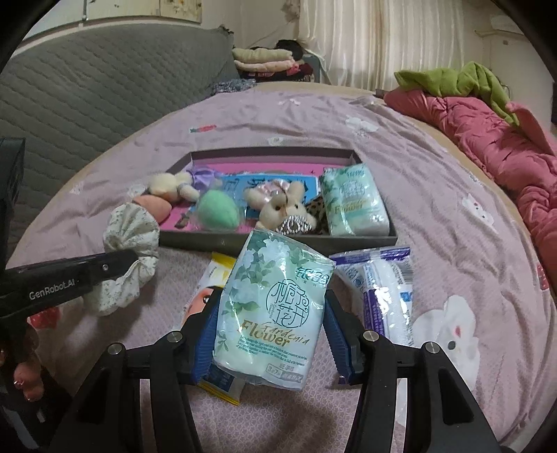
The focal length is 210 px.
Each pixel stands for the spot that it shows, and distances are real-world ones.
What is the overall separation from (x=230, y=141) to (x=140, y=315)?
0.393 m

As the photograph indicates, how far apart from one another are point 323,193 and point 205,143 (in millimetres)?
354

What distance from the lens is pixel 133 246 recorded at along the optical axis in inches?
5.85

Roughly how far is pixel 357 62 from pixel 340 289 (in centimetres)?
282.7

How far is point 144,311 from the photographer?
16.4cm

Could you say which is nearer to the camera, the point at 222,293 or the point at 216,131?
the point at 222,293

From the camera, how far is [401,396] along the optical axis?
10.6cm

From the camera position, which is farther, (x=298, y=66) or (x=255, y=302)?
(x=298, y=66)

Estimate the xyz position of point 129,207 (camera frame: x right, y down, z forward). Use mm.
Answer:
(-122, -26, 149)

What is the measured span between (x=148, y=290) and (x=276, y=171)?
0.823 ft

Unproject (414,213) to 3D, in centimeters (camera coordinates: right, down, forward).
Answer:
(18.5, -3.4, 24.1)

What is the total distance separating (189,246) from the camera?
0.200 metres

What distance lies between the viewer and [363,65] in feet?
5.816

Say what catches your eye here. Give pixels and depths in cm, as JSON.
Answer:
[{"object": "small beige plush rabbit", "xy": [278, 206], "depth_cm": 19.4}]

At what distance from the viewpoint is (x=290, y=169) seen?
33.4 cm

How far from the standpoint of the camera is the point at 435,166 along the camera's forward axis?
1.127 feet

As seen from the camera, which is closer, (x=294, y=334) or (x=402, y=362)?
(x=402, y=362)

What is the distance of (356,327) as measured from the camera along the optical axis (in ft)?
0.264
